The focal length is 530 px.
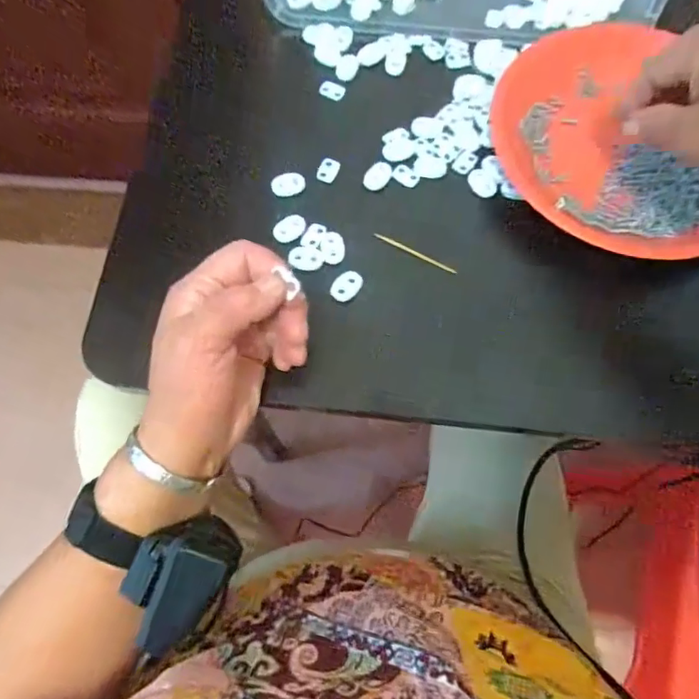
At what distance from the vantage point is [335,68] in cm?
40.7

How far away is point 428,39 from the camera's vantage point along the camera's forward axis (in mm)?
417

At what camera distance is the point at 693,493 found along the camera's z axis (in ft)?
1.940

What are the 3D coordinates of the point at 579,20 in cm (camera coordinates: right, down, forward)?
(18.0, -25.7, 41.3)

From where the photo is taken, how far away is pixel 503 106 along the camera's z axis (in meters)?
0.373

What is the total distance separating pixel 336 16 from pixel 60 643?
46.3 cm

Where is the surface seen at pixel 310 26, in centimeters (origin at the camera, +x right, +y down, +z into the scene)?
(-3.0, -25.2, 41.3)

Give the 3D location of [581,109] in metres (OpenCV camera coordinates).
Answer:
(0.173, -0.179, 0.394)

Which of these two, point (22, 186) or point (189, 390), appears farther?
point (22, 186)

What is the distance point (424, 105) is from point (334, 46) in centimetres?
8.6

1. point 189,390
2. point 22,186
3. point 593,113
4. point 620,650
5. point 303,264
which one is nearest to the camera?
point 189,390

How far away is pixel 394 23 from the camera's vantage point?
41.8 centimetres

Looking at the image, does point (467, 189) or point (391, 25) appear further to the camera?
point (391, 25)

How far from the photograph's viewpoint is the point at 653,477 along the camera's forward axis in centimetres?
63.6

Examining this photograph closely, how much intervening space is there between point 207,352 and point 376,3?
0.335m

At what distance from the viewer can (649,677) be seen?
0.562m

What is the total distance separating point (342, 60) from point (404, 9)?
0.222 feet

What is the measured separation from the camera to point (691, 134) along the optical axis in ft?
0.926

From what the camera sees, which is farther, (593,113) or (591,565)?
(591,565)

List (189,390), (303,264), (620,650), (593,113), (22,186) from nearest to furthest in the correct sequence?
(189,390), (303,264), (593,113), (620,650), (22,186)

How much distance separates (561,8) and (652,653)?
2.086 ft

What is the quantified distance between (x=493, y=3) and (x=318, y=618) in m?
0.463

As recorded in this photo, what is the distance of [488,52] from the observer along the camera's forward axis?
0.413 m
